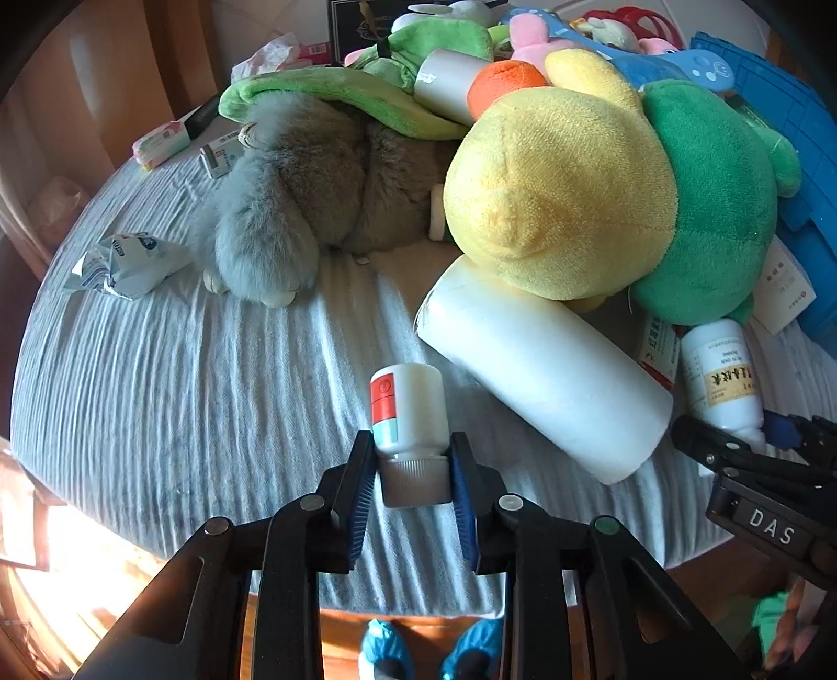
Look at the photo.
Q1. Sweeping the small white pill bottle at <408, 414> closer to the white roll: fingers go on which side of the small white pill bottle at <408, 414>, right or left, in the camera view?
A1. left

Q2. With pixel rows counted downward from the top edge, which has the larger row number, the grey furry toy or the small white pill bottle at <408, 414>?
A2. the small white pill bottle

Q3. Viewing this image upside down (turned, not mirrored), which side of the white roll is the small white pill bottle at <408, 414> on, right or left?
A3. right

Q4. Pulling a blind down over this picture from the top, which disappears first: the grey furry toy or the white roll?
A4. the grey furry toy

